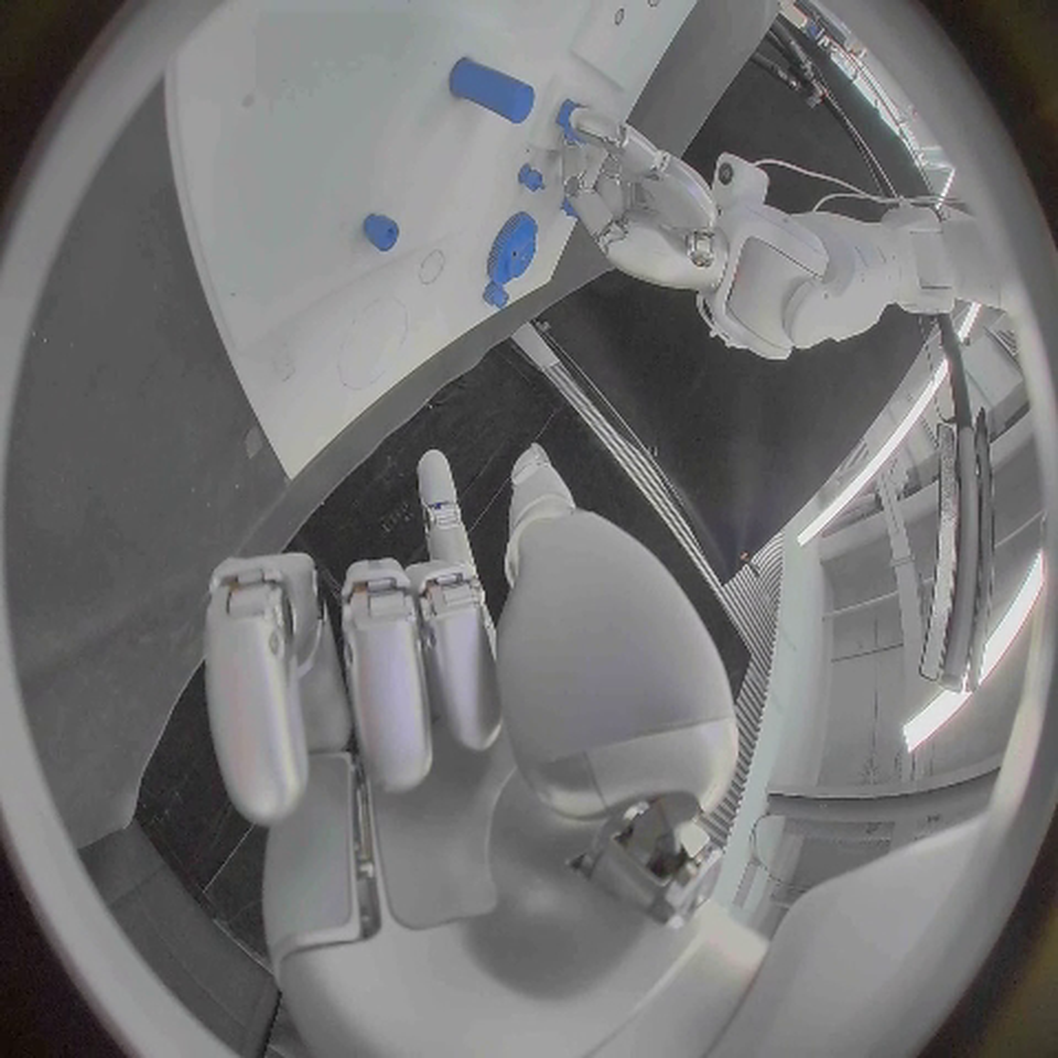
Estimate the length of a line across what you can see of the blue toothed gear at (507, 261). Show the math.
Actual size ≈ 8.0 cm
Edge pixels: (487, 301), (530, 216)
Apparent size = √((530 - 487)² + (301 - 216)²) = 95 px
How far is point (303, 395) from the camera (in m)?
0.154
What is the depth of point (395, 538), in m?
0.718
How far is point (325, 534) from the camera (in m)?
0.646
